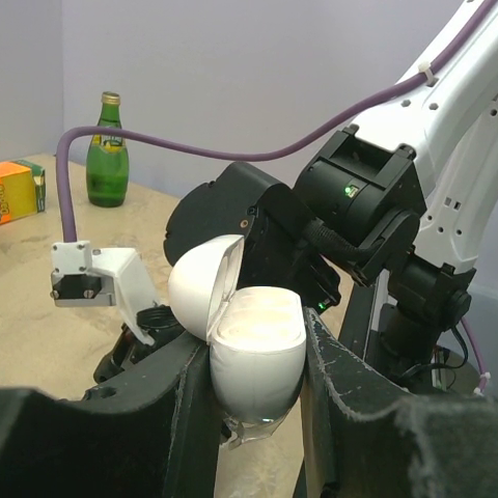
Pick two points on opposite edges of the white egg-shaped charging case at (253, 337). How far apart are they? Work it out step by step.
Real size ~ 5.1 cm
Endpoints: (204, 243), (290, 408)
Size in the image = sqrt((290 - 204)**2 + (408 - 243)**2) = 186 px
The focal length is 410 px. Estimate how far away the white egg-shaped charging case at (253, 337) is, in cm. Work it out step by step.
Distance = focal length * real size / size in the image = 410 * 5.1 / 186 = 11.2 cm
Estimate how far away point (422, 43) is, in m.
0.63
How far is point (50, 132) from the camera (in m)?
0.85
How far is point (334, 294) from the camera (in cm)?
26.0
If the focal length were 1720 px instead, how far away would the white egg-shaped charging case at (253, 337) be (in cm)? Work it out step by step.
Distance = focal length * real size / size in the image = 1720 * 5.1 / 186 = 47.2 cm
